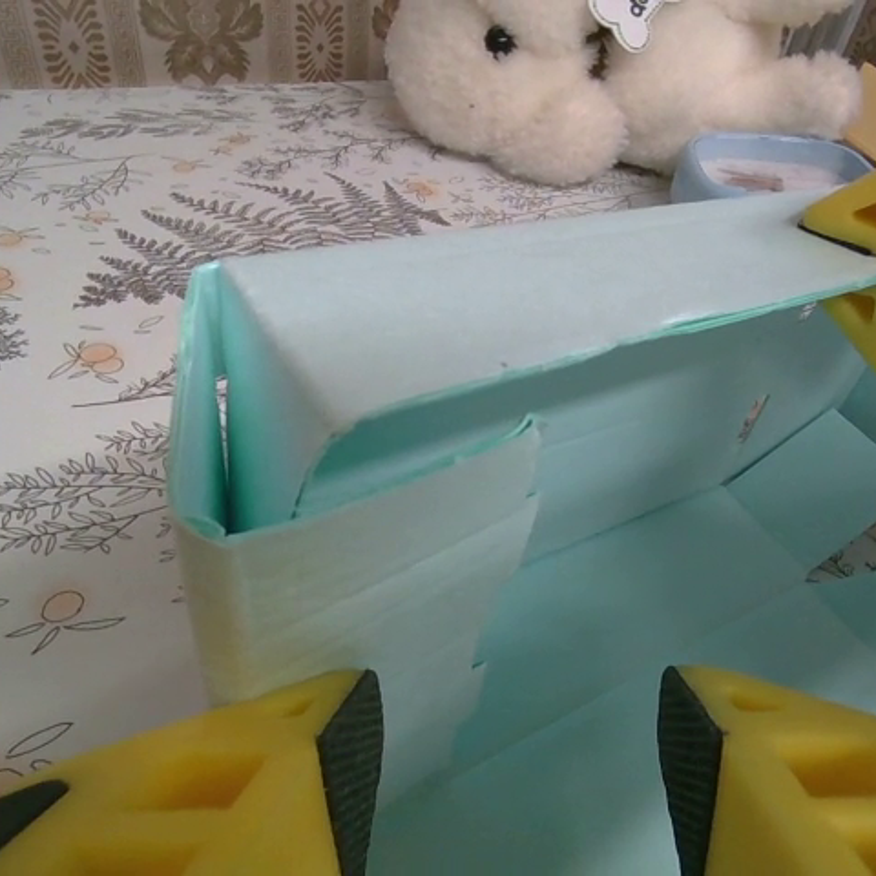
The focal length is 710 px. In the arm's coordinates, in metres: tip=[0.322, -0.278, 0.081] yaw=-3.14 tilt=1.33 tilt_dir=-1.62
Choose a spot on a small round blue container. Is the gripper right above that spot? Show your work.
Small round blue container: at (816, 154)
Spot straight below the gripper: (460, 873)
Offset right in the picture ≈ 0.161 m
Offset up in the picture ≈ 0.317 m
Picture right, in the arm's axes = (cos(yaw), sin(yaw)) = (cos(-3.14), sin(-3.14)) = (-1.000, -0.002)
Picture up, in the arm's axes = (-sin(yaw), cos(yaw)) = (0.002, -1.000)
Move = offset right × picture right + offset up × picture up = 0.161 × (-1.000, -0.002) + 0.317 × (0.002, -1.000) = (-0.160, -0.317) m
Target = tip + move = (0.322, -0.278) + (-0.160, -0.317) = (0.162, -0.595) m
Length of the move = √((-0.160)² + (-0.317)²) = 0.355 m
Lined up (within 0.02 m)? 0.355 ≥ 0.02, so no
